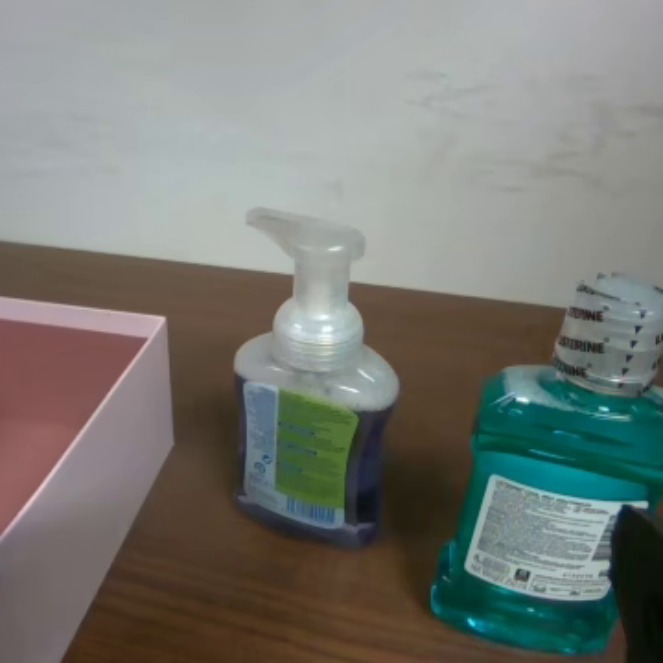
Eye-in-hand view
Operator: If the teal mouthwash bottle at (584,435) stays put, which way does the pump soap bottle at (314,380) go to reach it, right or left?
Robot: right
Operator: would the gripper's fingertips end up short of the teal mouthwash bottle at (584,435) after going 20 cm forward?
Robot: no
